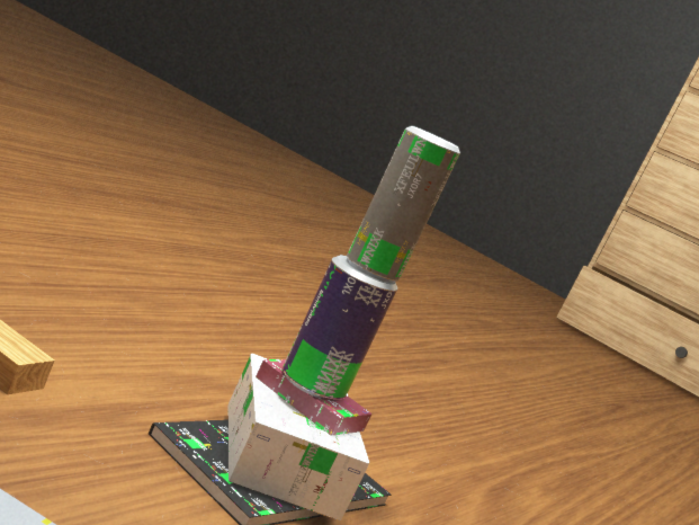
The direct distance between the box near (289, 451) and the spot at pixel (73, 99) works out to 182.9 cm.
distance from the can near (338, 330) to the spot at pixel (361, 357) is roughly 4.0 cm
The spot at pixel (650, 392) and the spot at pixel (340, 500) sit about 141.3 cm from each other.
From the lens, the box near (289, 451) is about 79.7 cm away.
Seen from the camera, the spot at pixel (384, 286) lies at a depth of 82.3 cm.
Relative to the camera, the spot at pixel (401, 202) sits at a depth of 80.8 cm.
